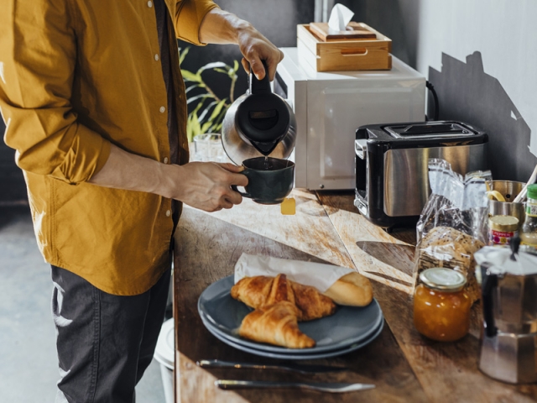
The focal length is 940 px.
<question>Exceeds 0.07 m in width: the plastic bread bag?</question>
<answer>Yes</answer>
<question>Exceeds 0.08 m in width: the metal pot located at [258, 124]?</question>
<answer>Yes</answer>
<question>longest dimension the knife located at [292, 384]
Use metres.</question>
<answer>0.22 m</answer>
